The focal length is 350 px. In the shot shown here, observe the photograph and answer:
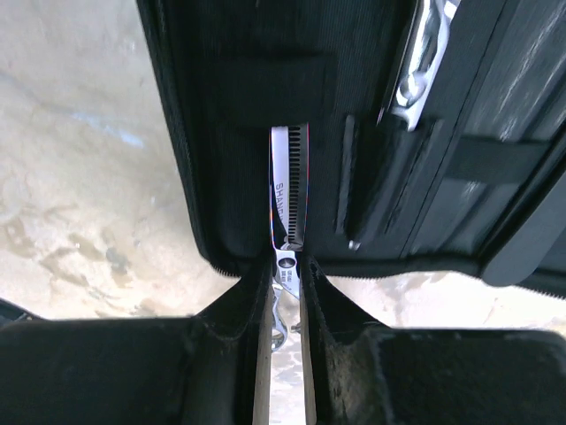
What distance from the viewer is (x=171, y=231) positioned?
0.145 metres

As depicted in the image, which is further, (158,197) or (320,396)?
(158,197)

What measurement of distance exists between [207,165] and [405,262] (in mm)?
98

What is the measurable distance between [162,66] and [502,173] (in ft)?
0.380

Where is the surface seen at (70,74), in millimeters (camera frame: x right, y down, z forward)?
(-61, -40, 96)

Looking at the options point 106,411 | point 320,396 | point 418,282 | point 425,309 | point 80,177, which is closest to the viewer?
point 106,411

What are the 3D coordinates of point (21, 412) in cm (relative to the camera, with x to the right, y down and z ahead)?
(-2.2, 1.6, 2.9)

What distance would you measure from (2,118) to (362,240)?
0.421 ft

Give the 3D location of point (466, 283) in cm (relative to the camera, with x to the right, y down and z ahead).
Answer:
(9.7, 3.6, 19.1)

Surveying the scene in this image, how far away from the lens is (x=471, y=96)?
0.101 m

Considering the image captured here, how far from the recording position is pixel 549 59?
94mm

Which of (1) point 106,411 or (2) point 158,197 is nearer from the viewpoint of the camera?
(1) point 106,411

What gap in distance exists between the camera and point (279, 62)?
0.086 m

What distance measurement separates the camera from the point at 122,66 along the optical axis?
0.314 ft

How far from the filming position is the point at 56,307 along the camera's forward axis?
0.598 feet

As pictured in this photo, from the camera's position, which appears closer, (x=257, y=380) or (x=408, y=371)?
(x=408, y=371)

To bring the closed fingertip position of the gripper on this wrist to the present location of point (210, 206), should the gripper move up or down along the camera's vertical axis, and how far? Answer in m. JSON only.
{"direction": "up", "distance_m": 0.022}

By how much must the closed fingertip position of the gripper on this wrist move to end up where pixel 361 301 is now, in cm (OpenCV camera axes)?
(4.2, 2.9, 4.7)

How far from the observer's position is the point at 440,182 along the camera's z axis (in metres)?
0.125

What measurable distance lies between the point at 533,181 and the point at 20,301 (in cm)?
23.8

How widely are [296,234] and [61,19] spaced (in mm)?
93

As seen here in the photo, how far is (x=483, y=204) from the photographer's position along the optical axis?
0.135m

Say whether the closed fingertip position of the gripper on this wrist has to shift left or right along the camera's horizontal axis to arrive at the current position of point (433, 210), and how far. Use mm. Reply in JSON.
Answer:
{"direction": "right", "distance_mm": 58}

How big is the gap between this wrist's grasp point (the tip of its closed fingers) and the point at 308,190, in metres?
0.039

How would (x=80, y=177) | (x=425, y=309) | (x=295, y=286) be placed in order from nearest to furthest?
(x=80, y=177), (x=295, y=286), (x=425, y=309)

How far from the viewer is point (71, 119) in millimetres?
106

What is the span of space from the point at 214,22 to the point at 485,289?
7.58 inches
